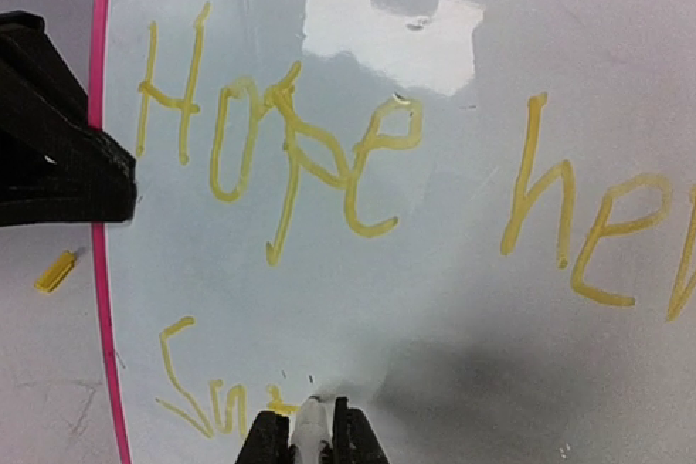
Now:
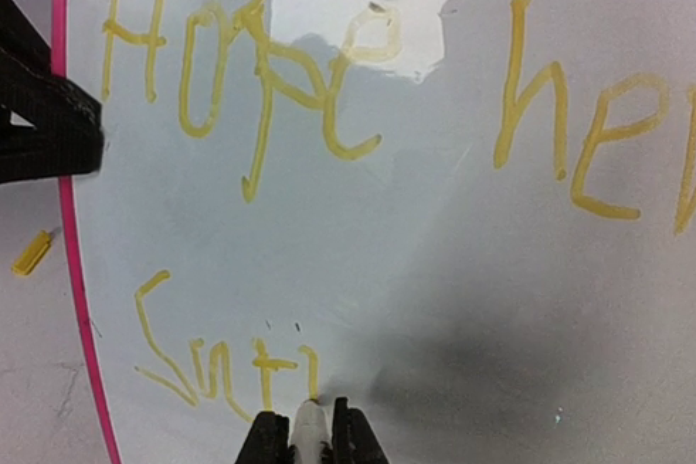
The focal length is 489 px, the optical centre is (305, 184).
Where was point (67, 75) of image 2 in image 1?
[103, 128]
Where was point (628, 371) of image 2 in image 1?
[615, 439]
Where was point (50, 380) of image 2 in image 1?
[67, 396]
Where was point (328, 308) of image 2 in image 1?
[339, 365]
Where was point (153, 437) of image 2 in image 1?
[167, 463]
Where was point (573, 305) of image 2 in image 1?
[566, 379]
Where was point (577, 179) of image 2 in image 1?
[578, 268]
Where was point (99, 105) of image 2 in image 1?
[134, 160]
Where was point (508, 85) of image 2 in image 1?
[519, 180]
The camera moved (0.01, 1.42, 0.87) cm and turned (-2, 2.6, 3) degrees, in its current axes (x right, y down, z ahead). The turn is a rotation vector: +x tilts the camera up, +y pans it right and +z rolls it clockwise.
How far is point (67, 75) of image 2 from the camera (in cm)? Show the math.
In image 1: (103, 128)
Lens distortion: too large to triangulate
Depth by eye ~ 13.8 cm
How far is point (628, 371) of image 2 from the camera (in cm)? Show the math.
In image 1: (615, 439)
Lens distortion: too large to triangulate
Depth by eye ~ 10.5 cm
